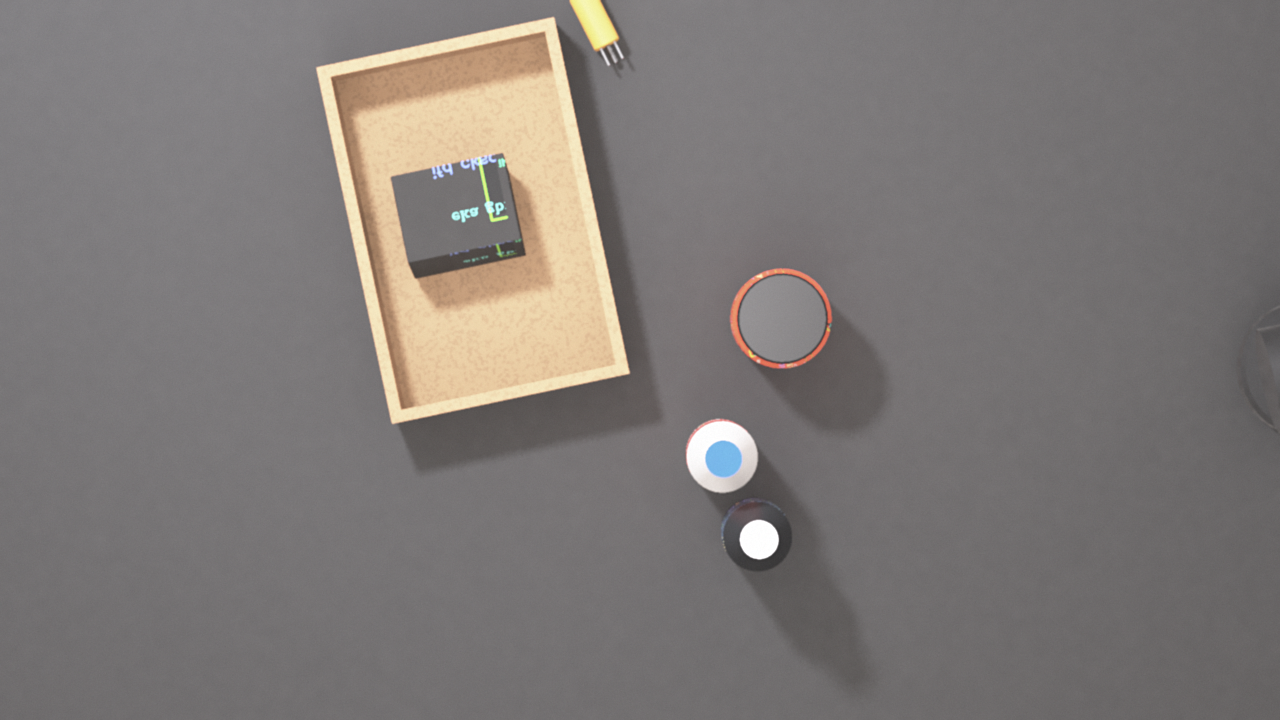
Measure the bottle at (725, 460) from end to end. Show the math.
Real size ≈ 6.0 cm
Endpoints: (695, 430), (747, 481)
Size in the image = √((747 − 695)² + (481 − 430)²) = 73 px
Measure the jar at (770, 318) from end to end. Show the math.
Real size ≈ 8.2 cm
Endpoints: (730, 318), (830, 318)
Size in the image = 830 − 730 = 100 px
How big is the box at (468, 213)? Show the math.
Real size ≈ 9.6 cm
Endpoints: (401, 228), (514, 204)
Size in the image = √((514 − 401)² + (228 − 204)²) = 116 px
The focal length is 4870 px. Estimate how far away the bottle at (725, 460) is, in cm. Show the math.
Distance from the camera = focal length × real size ÷ size in the image = 4870 × 6.0 ÷ 73 = 400.3 cm
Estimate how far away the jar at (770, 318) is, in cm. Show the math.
Distance from the camera = focal length × real size ÷ size in the image = 4870 × 8.2 ÷ 100 = 399.3 cm
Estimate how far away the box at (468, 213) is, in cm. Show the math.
Distance from the camera = focal length × real size ÷ size in the image = 4870 × 9.6 ÷ 116 = 403.0 cm
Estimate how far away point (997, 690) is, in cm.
408.9
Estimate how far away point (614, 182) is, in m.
4.086
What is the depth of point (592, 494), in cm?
408.8
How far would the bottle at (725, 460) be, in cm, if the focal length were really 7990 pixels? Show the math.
Distance from the camera = focal length × real size ÷ size in the image = 7990 × 6.0 ÷ 73 = 656.7 cm
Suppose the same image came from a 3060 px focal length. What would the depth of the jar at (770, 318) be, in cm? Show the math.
Distance from the camera = focal length × real size ÷ size in the image = 3060 × 8.2 ÷ 100 = 250.9 cm
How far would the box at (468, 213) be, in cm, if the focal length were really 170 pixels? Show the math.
Distance from the camera = focal length × real size ÷ size in the image = 170 × 9.6 ÷ 116 = 14.1 cm
